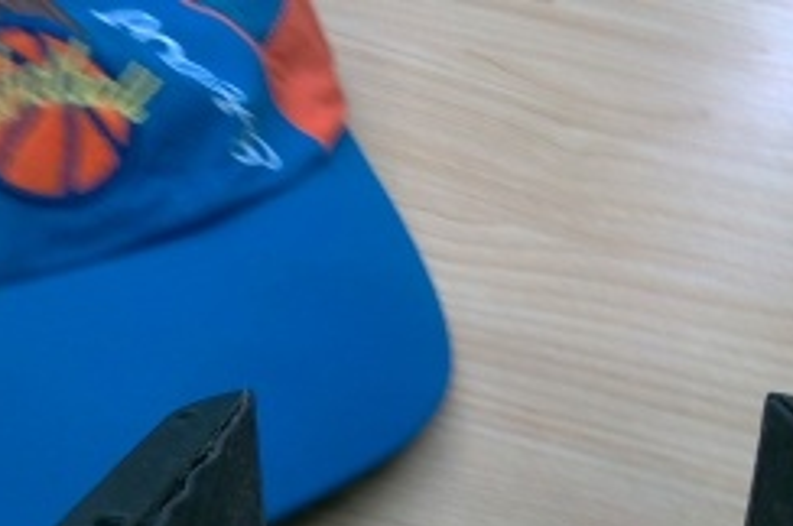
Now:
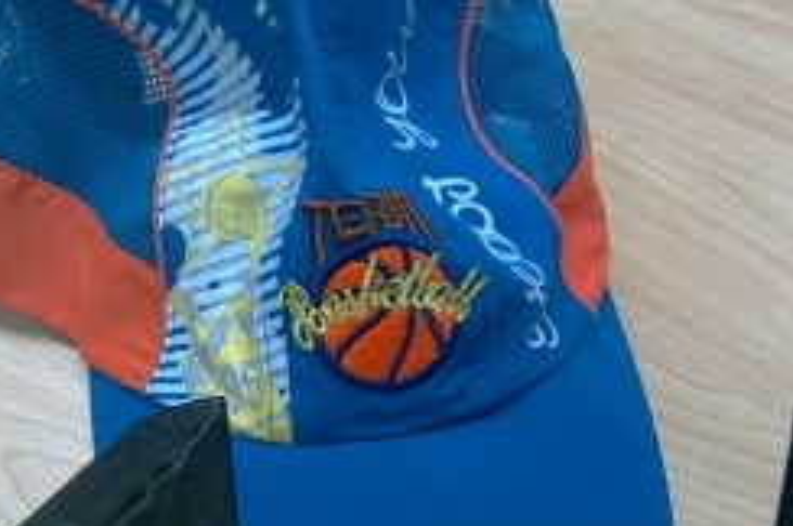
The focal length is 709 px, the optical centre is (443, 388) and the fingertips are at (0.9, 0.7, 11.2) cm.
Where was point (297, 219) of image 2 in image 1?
out of view
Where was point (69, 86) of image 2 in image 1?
out of view
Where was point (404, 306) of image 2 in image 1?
[58, 103]
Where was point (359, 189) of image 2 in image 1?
out of view
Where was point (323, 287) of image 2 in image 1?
out of view
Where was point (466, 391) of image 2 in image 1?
[164, 202]
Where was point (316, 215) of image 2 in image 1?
out of view
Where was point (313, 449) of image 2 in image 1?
[4, 291]
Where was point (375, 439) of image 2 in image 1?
[73, 267]
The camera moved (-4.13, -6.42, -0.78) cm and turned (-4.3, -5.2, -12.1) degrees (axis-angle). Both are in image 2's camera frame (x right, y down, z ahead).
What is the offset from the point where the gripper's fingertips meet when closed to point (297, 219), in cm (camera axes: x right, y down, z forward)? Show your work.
In image 1: out of view, so can't triangulate
Estimated depth ≈ 14.5 cm
Right of the camera = (x - centre x) × depth / focal length = (297 - 443) × 14.5 / 709 = -3.0 cm
Down from the camera = (y - centre y) × depth / focal length = (219 - 388) × 14.5 / 709 = -3.5 cm
Offset = (right, down, depth) - fingertips = (-3.0, -3.5, 14.5) - (0.9, 0.7, 11.2) = (-3.9, -4.2, 3.3) cm
If I closed now, would that point be between the fingertips? no
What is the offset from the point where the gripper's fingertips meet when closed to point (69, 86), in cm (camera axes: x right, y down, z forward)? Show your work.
In image 1: out of view, so can't triangulate
Estimated depth ≈ 17.4 cm
Right of the camera ≈ -9.3 cm
Down from the camera ≈ -7.5 cm
Offset = (right, down, depth) - fingertips = (-9.3, -7.5, 17.4) - (0.9, 0.7, 11.2) = (-10.2, -8.2, 6.2) cm
If I closed now, would that point be between the fingertips? no
